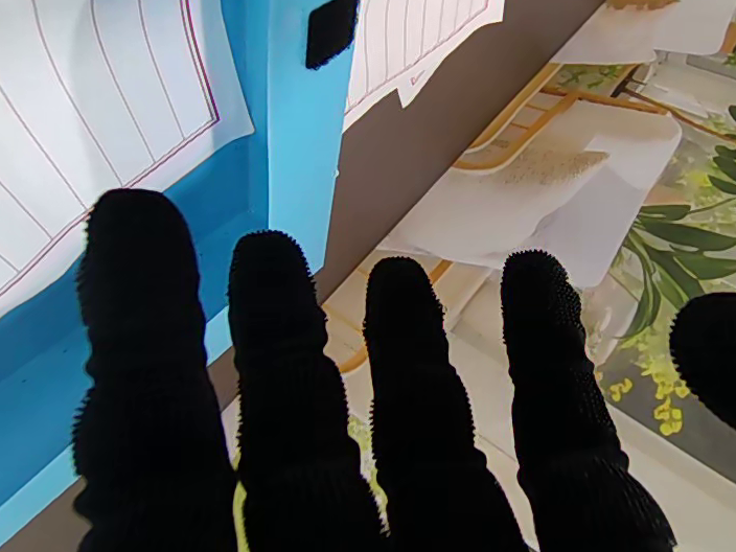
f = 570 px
Q: For this image, is the spot at pixel (729, 159) less than 1000 mm away from the camera?
A. No
B. Yes
A: B. Yes
Q: Estimate the distance between the camera and the spot at pixel (59, 8).
A. 111 mm
B. 223 mm
C. 316 mm
D. 157 mm
A: D. 157 mm
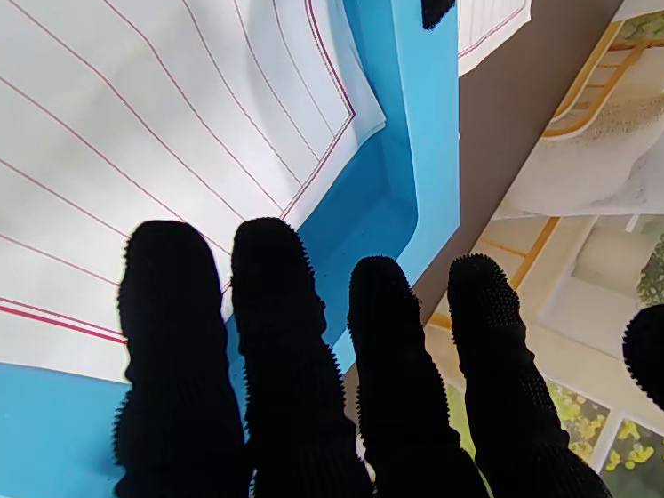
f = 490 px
Q: For this image, is the spot at pixel (456, 198) less than 580 mm away from the camera?
A. No
B. Yes
A: B. Yes
Q: Estimate the distance between the camera and the spot at pixel (501, 209).
A. 284 mm
B. 560 mm
A: B. 560 mm
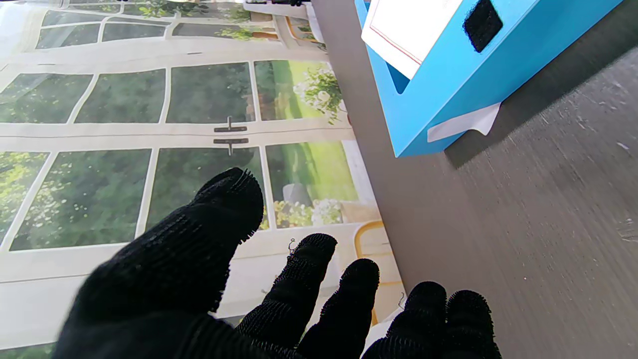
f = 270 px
Q: For this image, is the spot at pixel (228, 151) less than 1000 mm away from the camera?
A. No
B. Yes
A: B. Yes
Q: Estimate the distance between the camera and the spot at pixel (577, 183).
A. 177 mm
B. 54 mm
C. 97 mm
A: A. 177 mm
